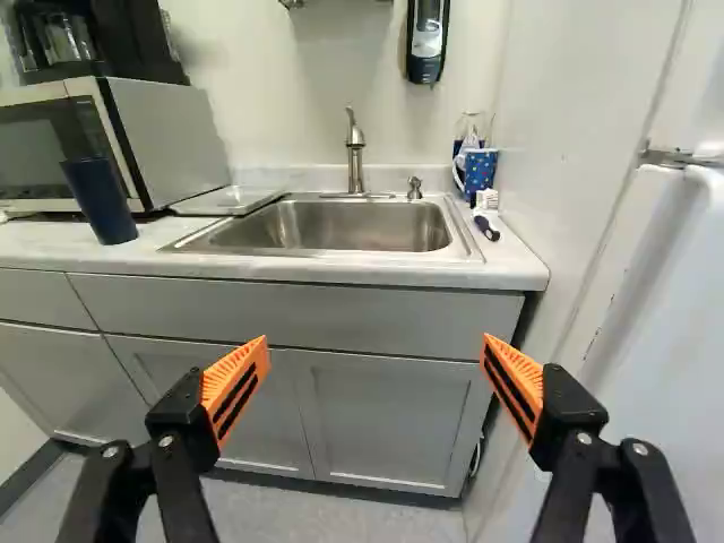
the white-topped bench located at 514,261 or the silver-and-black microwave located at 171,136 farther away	the silver-and-black microwave
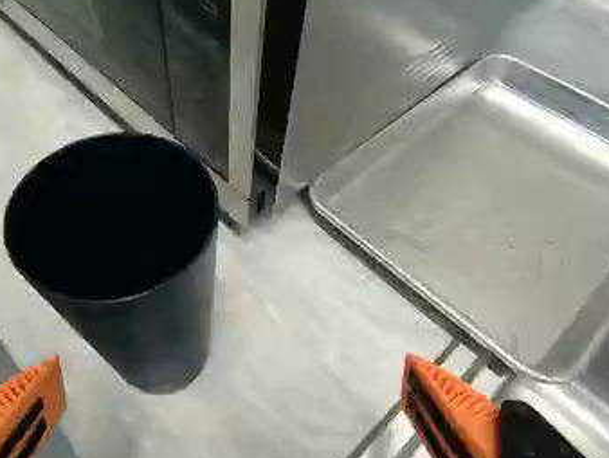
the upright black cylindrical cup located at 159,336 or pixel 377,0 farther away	pixel 377,0
